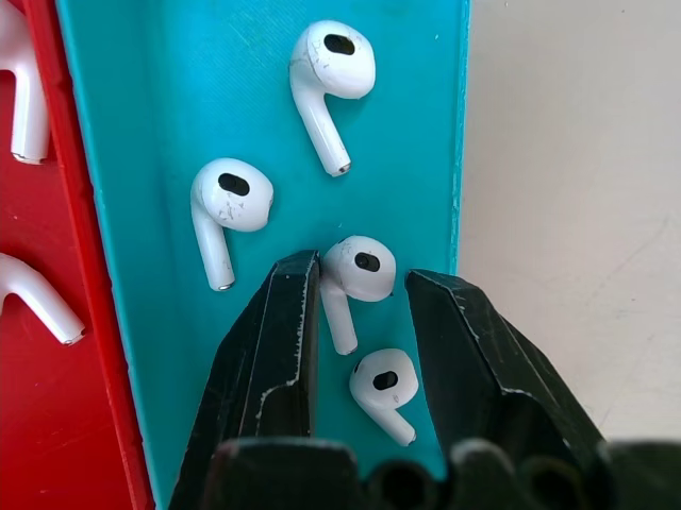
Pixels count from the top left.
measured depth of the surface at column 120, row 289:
7.2 centimetres
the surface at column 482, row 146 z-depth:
10.7 centimetres
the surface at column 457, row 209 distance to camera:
10.5 centimetres
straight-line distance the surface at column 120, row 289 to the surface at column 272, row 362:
3.1 centimetres
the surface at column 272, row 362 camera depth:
6.2 centimetres
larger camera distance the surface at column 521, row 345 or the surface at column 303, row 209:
the surface at column 303, row 209
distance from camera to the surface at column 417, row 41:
9.5 centimetres
